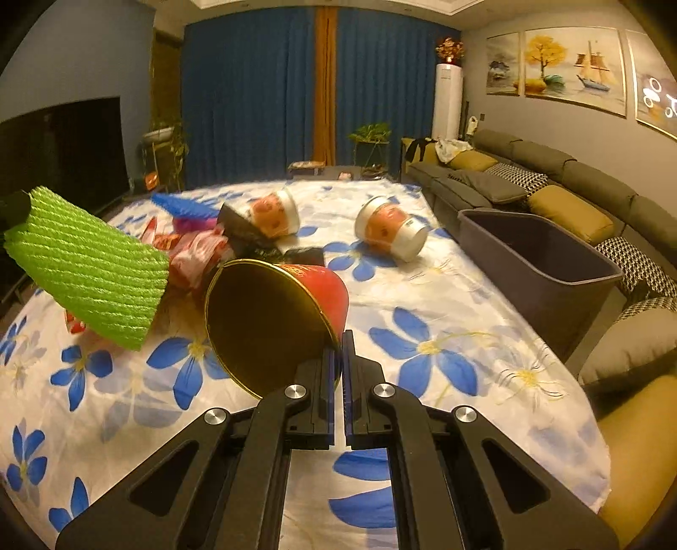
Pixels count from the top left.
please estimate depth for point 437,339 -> ~22.8 centimetres
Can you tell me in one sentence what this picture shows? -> A robot gripper holds a cup over a flower-patterned table cover strewn with cups and wrappers, in a living room with a long sofa and a bin beside the table.
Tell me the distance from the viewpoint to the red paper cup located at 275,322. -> ~14.7 centimetres
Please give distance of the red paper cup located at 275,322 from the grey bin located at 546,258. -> ~51.0 centimetres
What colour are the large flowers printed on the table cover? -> The large flowers are mostly blue.
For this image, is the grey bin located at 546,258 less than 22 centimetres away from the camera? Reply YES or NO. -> NO
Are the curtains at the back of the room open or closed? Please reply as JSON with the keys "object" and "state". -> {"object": "curtains", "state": "closed"}
